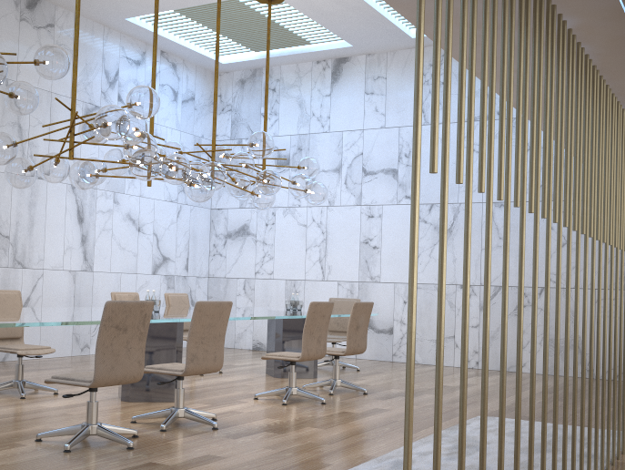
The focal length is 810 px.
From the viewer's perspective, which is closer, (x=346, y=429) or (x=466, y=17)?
(x=466, y=17)

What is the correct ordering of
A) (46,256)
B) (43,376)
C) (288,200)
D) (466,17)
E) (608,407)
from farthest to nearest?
(288,200) > (46,256) > (43,376) > (608,407) > (466,17)

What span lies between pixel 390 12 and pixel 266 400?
639 centimetres

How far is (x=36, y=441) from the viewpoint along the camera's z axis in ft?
17.8

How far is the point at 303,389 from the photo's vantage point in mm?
8094

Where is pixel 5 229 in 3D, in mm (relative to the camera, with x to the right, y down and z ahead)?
(-4079, -80, 10501)

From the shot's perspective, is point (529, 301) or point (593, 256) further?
point (529, 301)

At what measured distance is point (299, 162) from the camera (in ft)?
32.6

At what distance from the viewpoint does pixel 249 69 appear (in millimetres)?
14525

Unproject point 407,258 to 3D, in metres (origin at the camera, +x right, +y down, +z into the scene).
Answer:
(1.49, 0.37, 12.86)

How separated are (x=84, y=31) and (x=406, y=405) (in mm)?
10884

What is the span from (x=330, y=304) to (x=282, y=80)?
23.2ft

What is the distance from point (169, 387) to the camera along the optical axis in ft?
24.6

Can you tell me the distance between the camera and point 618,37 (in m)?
4.39

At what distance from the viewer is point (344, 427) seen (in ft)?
21.5

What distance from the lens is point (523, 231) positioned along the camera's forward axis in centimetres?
328

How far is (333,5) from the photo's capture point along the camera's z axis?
1117 cm

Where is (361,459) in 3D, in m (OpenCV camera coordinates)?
(0.32, 1.49, 5.34)

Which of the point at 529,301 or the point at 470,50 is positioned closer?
the point at 470,50

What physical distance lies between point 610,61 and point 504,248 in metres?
2.29

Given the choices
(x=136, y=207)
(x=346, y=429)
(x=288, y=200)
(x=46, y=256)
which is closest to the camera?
(x=346, y=429)

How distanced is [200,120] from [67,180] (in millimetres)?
3516

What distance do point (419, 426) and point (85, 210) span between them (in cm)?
692
